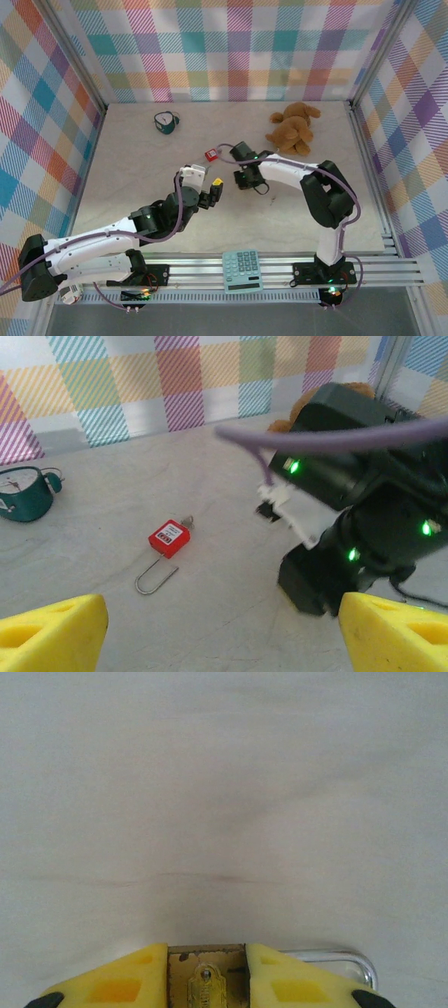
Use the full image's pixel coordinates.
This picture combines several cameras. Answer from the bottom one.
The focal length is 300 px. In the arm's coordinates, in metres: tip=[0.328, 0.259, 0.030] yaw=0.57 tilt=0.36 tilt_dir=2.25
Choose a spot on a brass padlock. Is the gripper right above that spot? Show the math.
Brass padlock: pixel (205, 991)
Where the gripper would land: (206, 960)
Offset right in the image ≈ 0.000 m
Offset up in the image ≈ -0.002 m
Image right, in the arm's axes = (cos(yaw), sin(yaw)) = (cos(0.57), sin(0.57)) = (0.842, 0.540)
Image up, in the arm's axes = (-sin(yaw), cos(yaw)) = (-0.540, 0.842)
Move = offset right × image right + offset up × image up = 0.000 × (0.842, 0.540) + (-0.002) × (-0.540, 0.842) = (0.001, -0.002) m
New position = tip + move = (0.328, 0.259) + (0.001, -0.002) = (0.329, 0.257) m
Length of the move = √(0.001² + (-0.002)²) = 0.002 m
Lined up (within 0.02 m)? 0.002 < 0.02, so yes
